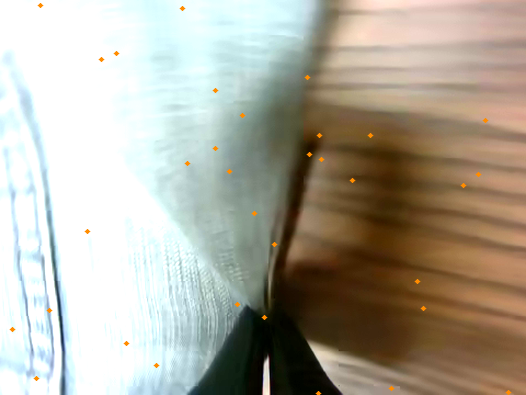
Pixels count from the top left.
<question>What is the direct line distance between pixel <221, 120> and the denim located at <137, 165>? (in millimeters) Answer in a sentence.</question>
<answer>In the real scene, pixel <221, 120> and the denim located at <137, 165> are separated by 31 millimeters, point to point.</answer>
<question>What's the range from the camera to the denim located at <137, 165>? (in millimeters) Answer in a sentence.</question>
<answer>The camera sees the denim located at <137, 165> at a depth of 111 millimeters.</answer>
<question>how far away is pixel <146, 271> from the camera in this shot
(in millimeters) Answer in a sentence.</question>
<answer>Pixel <146, 271> sits 115 millimeters from the camera.</answer>
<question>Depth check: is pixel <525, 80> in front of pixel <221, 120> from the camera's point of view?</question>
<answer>Yes.</answer>
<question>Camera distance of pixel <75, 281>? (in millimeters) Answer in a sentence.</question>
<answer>The image puts pixel <75, 281> at a depth of 125 millimeters.</answer>
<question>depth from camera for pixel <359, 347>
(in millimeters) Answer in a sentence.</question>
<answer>The camera depth at pixel <359, 347> is 98 millimeters.</answer>
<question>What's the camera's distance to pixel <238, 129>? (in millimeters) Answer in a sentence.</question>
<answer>The camera depth at pixel <238, 129> is 100 millimeters.</answer>
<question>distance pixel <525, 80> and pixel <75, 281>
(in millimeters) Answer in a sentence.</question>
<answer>Between pixel <525, 80> and pixel <75, 281>, the distance is 144 millimeters.</answer>
